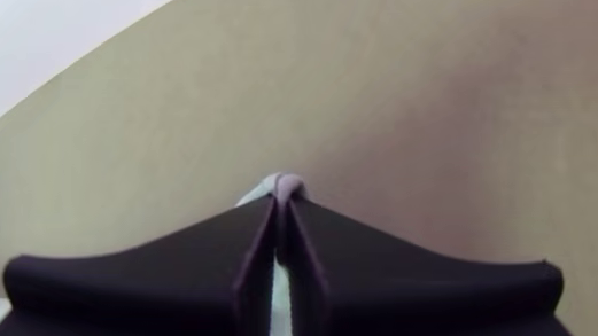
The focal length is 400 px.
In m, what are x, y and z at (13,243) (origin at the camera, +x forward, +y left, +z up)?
(0.308, 0.275, -0.087)

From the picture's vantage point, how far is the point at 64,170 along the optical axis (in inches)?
11.63

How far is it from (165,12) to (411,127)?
230mm

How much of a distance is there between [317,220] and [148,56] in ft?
0.849

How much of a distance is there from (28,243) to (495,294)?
372 mm

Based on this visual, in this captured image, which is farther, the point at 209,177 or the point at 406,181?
the point at 209,177

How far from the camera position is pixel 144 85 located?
0.278 meters

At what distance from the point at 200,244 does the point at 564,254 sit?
14.3cm

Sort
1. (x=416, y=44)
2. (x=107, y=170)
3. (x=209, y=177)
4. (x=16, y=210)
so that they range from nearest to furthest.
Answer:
(x=416, y=44)
(x=209, y=177)
(x=107, y=170)
(x=16, y=210)

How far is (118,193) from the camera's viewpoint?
0.255 metres

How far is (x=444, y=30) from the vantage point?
0.183 m

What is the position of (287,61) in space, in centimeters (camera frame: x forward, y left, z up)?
(22.3, 0.7, 6.2)

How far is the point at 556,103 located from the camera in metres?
0.148

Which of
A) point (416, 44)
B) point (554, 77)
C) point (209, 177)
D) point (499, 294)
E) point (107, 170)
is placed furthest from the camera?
point (107, 170)

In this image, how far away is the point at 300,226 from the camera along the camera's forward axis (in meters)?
0.079

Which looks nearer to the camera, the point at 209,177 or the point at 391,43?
the point at 391,43

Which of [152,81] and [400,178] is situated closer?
[400,178]

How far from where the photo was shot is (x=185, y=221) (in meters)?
0.221

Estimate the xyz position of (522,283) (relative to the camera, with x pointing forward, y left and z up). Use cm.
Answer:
(4.1, -2.7, -1.5)

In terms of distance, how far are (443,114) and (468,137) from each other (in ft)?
0.055

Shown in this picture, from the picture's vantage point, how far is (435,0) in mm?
189

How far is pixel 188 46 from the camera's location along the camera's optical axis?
0.268 meters

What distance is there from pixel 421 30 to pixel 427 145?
0.063 meters
